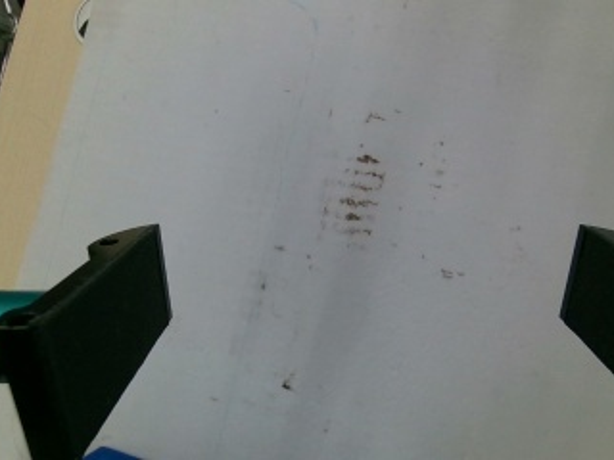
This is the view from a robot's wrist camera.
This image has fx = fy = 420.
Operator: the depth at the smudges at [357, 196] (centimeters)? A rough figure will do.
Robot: 31
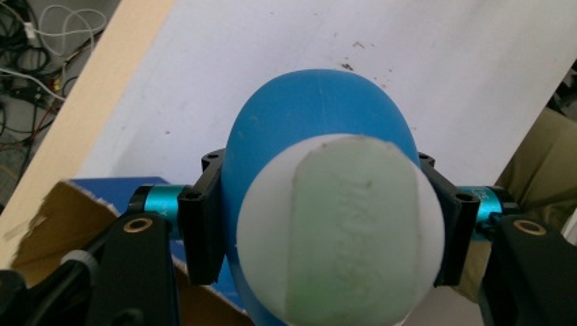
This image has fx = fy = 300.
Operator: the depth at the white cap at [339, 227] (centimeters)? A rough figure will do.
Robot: 6
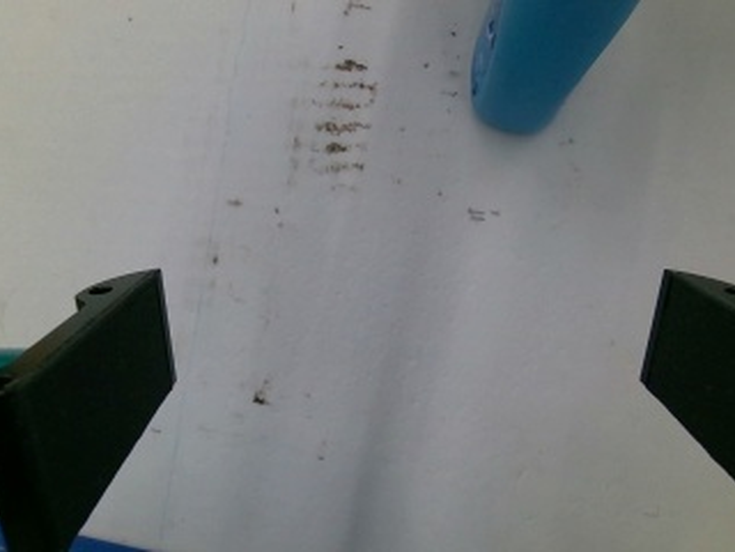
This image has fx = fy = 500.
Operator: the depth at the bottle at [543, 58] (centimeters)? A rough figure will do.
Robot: 18
